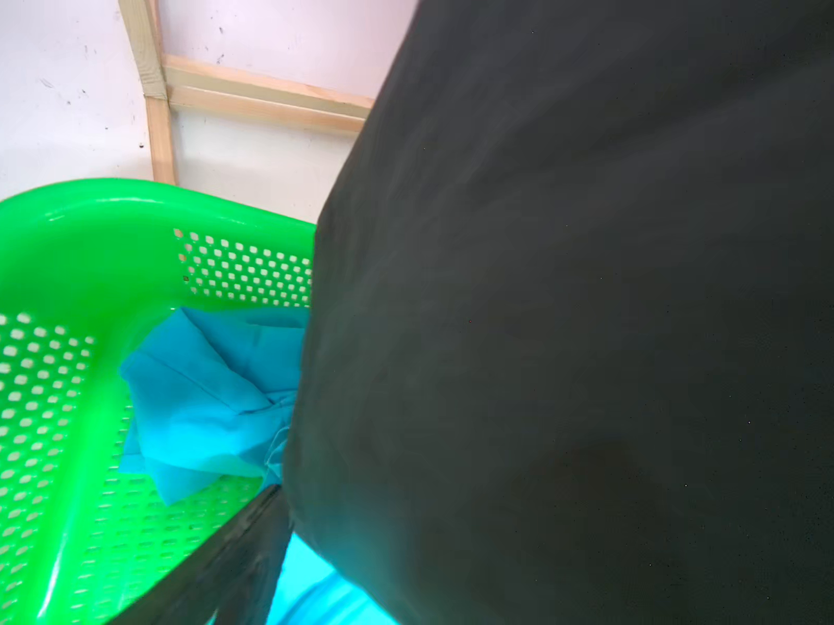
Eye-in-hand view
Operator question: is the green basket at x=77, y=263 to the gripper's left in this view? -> yes
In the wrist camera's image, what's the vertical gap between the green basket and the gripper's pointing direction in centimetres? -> up 3cm
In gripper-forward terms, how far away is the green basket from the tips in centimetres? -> approx. 10cm
